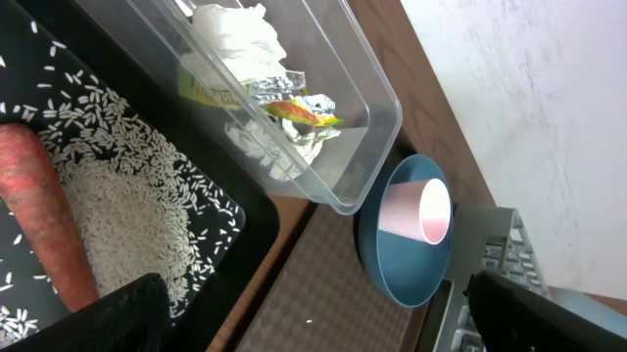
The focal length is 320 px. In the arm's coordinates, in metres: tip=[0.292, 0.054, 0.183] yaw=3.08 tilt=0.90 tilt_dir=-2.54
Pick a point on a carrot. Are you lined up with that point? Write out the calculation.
Carrot: pixel (31, 191)
Spot straight below the gripper: (130, 229)
Offset right in the picture: about -0.056 m
Offset up in the picture: about 0.028 m
Picture right, in the arm's axes = (cos(yaw), sin(yaw)) = (cos(3.08), sin(3.08)) = (-0.998, 0.062)
Picture up, in the arm's axes = (-sin(yaw), cos(yaw)) = (-0.062, -0.998)
Move = offset right * picture right + offset up * picture up = -0.056 * (-0.998, 0.062) + 0.028 * (-0.062, -0.998) = (0.054, -0.031) m
New position = tip + move = (0.292, 0.054) + (0.054, -0.031) = (0.346, 0.023) m
Length of the move = sqrt(0.054^2 + (-0.031)^2) = 0.062 m
Lined up (within 0.02 m)? 0.062 >= 0.02, so no
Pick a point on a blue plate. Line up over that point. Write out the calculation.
Blue plate: pixel (406, 263)
Spot straight below the gripper: (130, 229)
Offset right in the picture: about 0.364 m
Offset up in the picture: about -0.077 m
Picture right, in the arm's axes = (cos(yaw), sin(yaw)) = (cos(3.08), sin(3.08)) = (-0.998, 0.062)
Picture up, in the arm's axes = (-sin(yaw), cos(yaw)) = (-0.062, -0.998)
Move = offset right * picture right + offset up * picture up = 0.364 * (-0.998, 0.062) + (-0.077) * (-0.062, -0.998) = (-0.358, 0.099) m
New position = tip + move = (0.292, 0.054) + (-0.358, 0.099) = (-0.066, 0.153) m
Length of the move = sqrt((-0.358)^2 + 0.099^2) = 0.371 m
Lined up before the move (within 0.02 m)? 0.371 >= 0.02, so no
